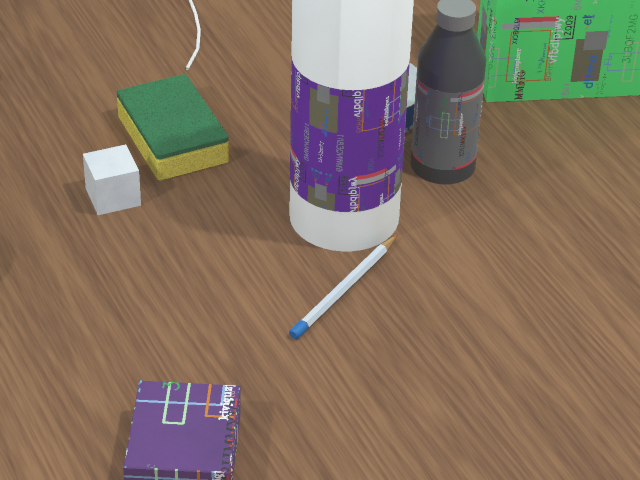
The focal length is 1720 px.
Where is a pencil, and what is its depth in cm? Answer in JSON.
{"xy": [340, 289], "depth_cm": 129.9}
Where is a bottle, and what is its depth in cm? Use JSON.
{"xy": [448, 97], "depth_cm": 135.4}
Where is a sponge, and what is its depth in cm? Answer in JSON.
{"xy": [172, 127], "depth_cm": 141.5}
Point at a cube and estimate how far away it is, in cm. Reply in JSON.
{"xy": [112, 179], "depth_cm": 135.4}
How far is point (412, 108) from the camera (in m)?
1.445
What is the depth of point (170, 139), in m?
1.403
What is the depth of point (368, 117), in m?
1.262
